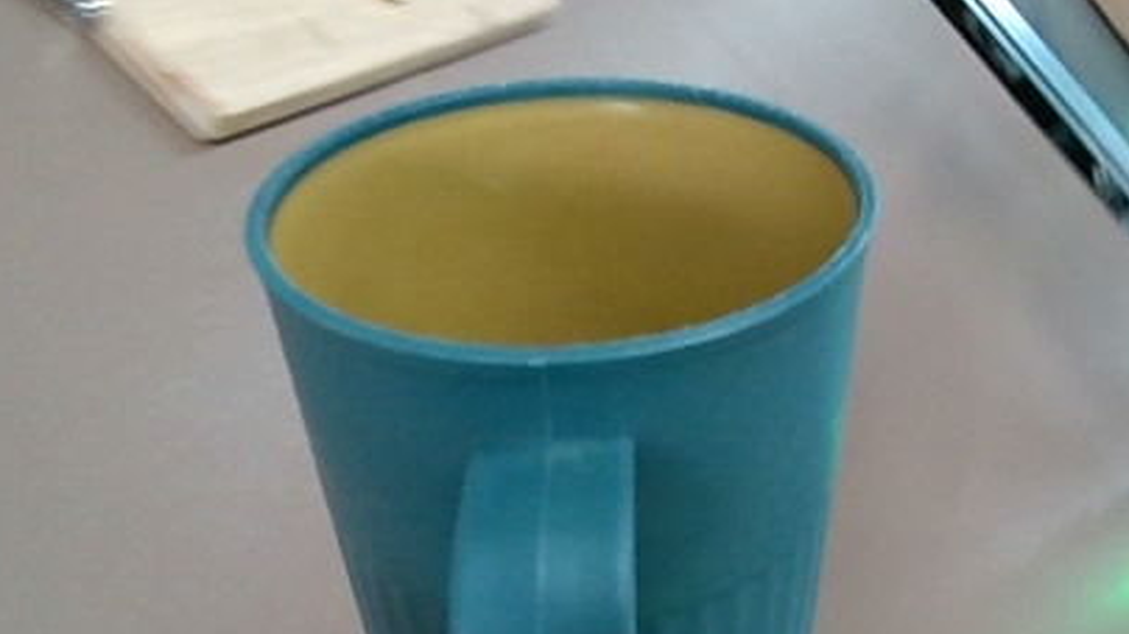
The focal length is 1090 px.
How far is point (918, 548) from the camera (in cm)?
66.4
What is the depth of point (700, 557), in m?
0.129
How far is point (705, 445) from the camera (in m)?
0.119
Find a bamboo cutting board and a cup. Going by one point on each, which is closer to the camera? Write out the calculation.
Bamboo cutting board: pixel (238, 20), depth ≈ 48.1 cm
Cup: pixel (563, 300), depth ≈ 17.7 cm
Compare the depths: 17.7 < 48.1
Answer: cup
